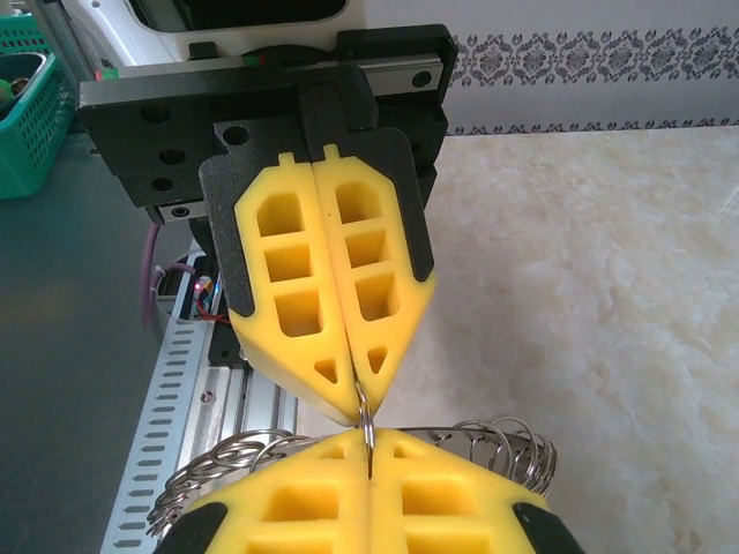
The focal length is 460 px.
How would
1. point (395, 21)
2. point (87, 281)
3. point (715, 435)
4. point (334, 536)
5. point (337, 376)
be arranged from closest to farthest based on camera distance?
point (334, 536) < point (337, 376) < point (715, 435) < point (87, 281) < point (395, 21)

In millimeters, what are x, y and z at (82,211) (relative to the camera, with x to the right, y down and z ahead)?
(-341, -83, 534)

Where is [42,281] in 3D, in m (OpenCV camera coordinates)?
(-0.339, -0.001, 0.465)

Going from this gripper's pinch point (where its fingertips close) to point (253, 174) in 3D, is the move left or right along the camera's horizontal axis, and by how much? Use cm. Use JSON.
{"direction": "left", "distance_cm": 2.8}

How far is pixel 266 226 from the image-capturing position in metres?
0.109

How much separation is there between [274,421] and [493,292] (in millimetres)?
238

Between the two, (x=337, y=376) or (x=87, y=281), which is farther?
(x=87, y=281)

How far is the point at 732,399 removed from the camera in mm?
371

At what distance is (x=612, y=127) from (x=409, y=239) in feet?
2.406

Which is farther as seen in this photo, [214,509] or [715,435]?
[715,435]

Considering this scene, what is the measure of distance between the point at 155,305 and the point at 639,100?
712 millimetres

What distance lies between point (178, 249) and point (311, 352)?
442mm

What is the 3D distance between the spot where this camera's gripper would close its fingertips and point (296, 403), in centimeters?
29.7

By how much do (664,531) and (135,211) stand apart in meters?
0.585

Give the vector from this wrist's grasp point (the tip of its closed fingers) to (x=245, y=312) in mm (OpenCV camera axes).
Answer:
(-29, -29, 9)

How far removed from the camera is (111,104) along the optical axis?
0.333ft

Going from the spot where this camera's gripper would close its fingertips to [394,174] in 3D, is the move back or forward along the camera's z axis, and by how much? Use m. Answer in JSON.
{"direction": "forward", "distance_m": 0.019}

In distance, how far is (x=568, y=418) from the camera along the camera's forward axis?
0.363m

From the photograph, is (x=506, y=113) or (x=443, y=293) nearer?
(x=443, y=293)

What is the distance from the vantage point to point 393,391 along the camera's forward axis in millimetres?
382

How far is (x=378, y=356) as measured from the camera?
108 mm

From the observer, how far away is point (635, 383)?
0.381 metres

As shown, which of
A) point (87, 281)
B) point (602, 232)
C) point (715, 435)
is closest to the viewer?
point (715, 435)

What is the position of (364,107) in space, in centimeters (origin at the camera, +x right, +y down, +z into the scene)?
(-0.1, -4.4, 11.4)

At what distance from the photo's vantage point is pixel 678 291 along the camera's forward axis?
443 millimetres

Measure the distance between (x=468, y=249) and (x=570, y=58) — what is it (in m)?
0.346

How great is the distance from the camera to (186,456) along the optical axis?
35.0cm
